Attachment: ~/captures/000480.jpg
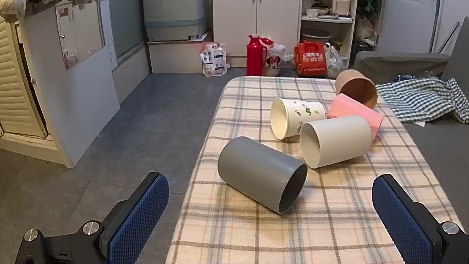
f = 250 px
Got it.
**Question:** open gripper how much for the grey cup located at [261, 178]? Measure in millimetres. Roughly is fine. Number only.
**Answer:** 68

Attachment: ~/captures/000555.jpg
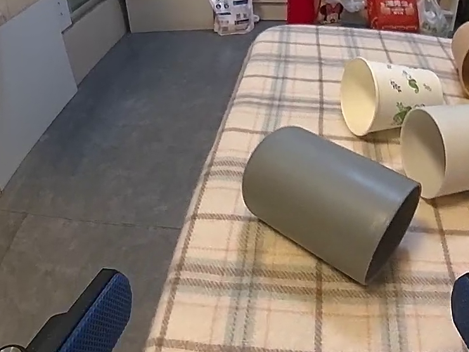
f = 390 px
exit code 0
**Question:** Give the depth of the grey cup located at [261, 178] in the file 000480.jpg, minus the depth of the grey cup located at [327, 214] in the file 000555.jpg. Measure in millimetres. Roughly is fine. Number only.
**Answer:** 60

